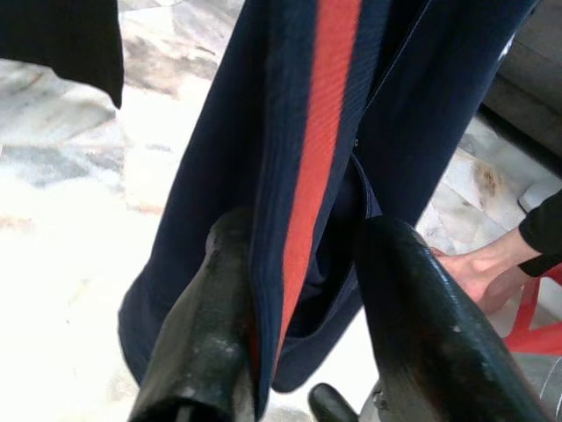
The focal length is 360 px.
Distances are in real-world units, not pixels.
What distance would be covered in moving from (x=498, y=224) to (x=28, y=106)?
56.10 inches

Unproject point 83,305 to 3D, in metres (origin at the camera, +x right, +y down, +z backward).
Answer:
(-0.396, 0.186, -0.689)

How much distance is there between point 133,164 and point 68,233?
228mm

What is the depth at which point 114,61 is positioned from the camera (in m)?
0.84

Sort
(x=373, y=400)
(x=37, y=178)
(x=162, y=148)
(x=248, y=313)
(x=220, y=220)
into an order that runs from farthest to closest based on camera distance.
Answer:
1. (x=162, y=148)
2. (x=37, y=178)
3. (x=373, y=400)
4. (x=220, y=220)
5. (x=248, y=313)

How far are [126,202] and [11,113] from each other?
1.244 feet

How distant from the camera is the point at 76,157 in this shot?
2.820 feet

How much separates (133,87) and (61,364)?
0.76 meters

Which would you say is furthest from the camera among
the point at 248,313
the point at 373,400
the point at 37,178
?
the point at 37,178

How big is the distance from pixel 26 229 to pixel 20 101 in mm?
385

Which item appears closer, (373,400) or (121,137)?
(373,400)

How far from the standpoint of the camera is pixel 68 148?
86.7 cm

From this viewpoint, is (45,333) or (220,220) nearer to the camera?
(220,220)

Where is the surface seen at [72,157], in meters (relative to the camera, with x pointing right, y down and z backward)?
(-0.521, -0.127, -0.856)

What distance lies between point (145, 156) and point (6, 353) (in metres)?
0.51

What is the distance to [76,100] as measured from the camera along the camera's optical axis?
95.1cm

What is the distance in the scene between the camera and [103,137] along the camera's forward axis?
35.92 inches

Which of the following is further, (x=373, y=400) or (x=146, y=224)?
(x=146, y=224)

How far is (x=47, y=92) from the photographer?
93.9 centimetres

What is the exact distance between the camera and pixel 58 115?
911 millimetres

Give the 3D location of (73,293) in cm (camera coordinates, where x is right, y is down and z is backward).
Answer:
(-42.1, 16.4, -69.6)

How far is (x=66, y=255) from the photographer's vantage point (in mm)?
729

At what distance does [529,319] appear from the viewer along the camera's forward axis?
857 millimetres
